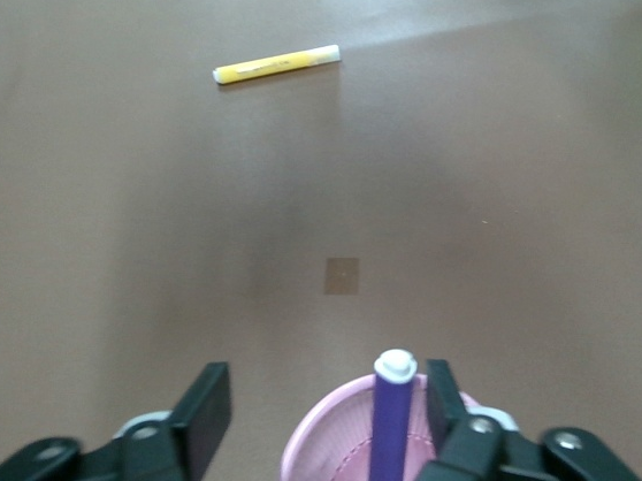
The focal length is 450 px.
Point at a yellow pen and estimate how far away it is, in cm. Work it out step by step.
Location: (276, 65)
Edge pixels: (213, 77), (339, 52)
Span in pixels = sqrt((339 - 213)**2 + (77 - 52)**2) = 128 px
Physical span ~ 13.6 cm
Depth = focal length * physical span / span in pixels = 450 * 13.6 / 128 = 47.8 cm
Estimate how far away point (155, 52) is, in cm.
51.7
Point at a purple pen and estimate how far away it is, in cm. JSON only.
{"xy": [391, 425], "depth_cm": 16.3}
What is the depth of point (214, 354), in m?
0.29
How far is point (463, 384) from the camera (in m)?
0.27
